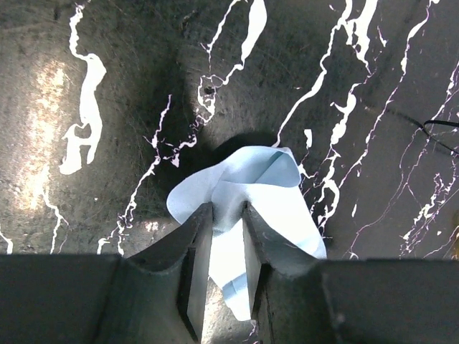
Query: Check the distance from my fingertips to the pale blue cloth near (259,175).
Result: 2.6 cm
